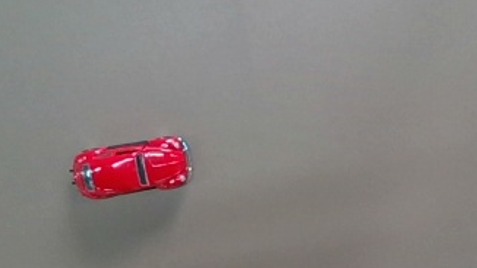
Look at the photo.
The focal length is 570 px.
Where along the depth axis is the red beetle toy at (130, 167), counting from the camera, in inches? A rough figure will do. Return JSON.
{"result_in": 20}
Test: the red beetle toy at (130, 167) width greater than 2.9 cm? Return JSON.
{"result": true}
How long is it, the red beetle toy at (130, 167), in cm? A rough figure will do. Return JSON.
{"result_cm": 11}
